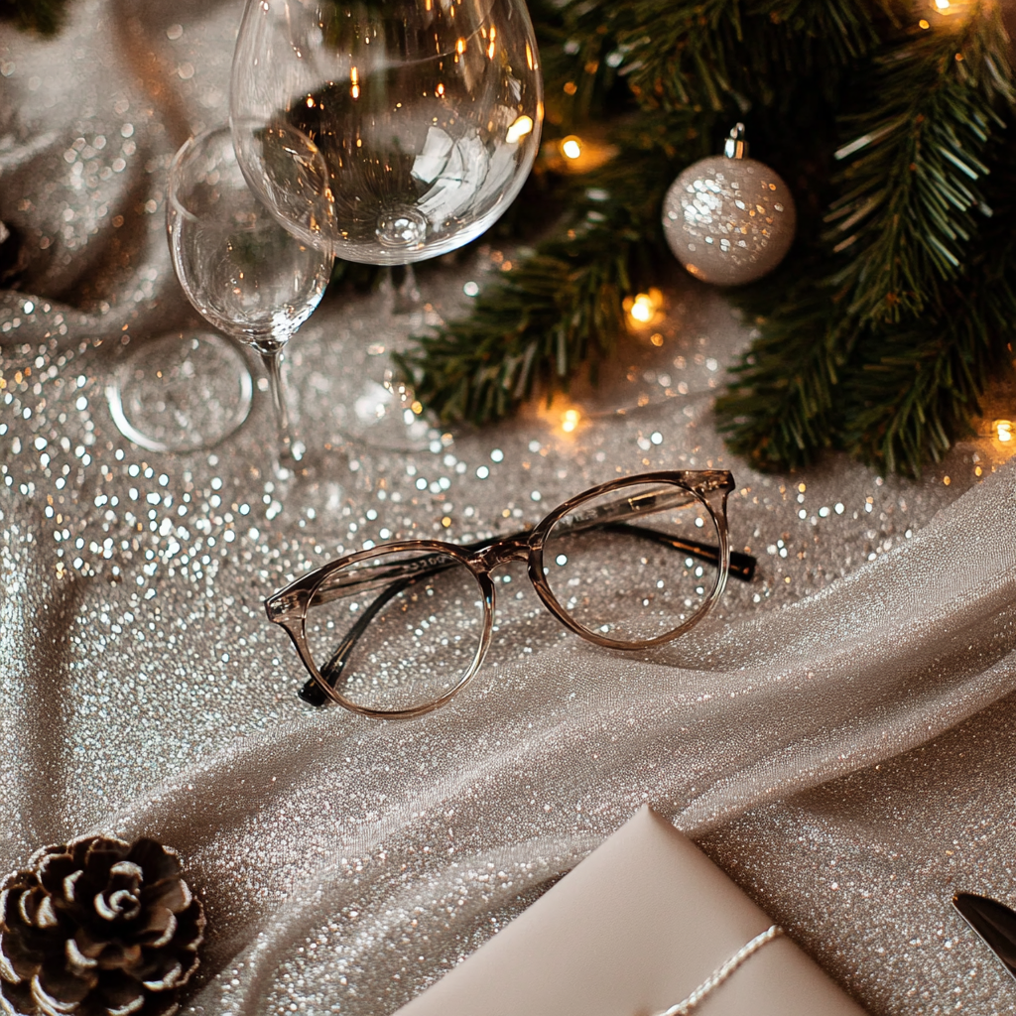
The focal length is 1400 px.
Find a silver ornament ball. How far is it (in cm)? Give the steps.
Location: (728, 217)
Edge pixels: (728, 285), (738, 124)
Apparent size = √((738 − 728)² + (285 − 124)²) = 161 px
True size ≈ 5.0 cm
Depth = focal length × true size ÷ apparent size = 1400 × 5.0 ÷ 161 = 43.5 cm
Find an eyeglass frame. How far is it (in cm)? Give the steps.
Location: (492, 559)
Edge pixels: (293, 640), (723, 522)
Apparent size = √((723 − 293)² + (640 − 522)²) = 446 px
True size ≈ 13.5 cm
Depth = focal length × true size ÷ apparent size = 1400 × 13.5 ÷ 446 = 42.4 cm
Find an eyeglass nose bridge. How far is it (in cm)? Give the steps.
Location: (502, 553)
Edge pixels: (470, 564), (530, 544)
Apparent size = √((530 − 470)² + (564 − 544)²) = 63 px
True size ≈ 1.9 cm
Depth = focal length × true size ÷ apparent size = 1400 × 1.9 ÷ 63 = 42.2 cm
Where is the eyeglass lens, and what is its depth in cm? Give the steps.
Location: (396, 628)
Edge pixels: (313, 659), (481, 597)
Apparent size = √((481 − 313)² + (659 − 597)²) = 179 px
True size ≈ 5.5 cm
Depth = focal length × true size ÷ apparent size = 1400 × 5.5 ÷ 179 = 43.0 cm
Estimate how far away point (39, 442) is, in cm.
45.3
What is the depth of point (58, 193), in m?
0.491
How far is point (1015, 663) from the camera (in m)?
0.398
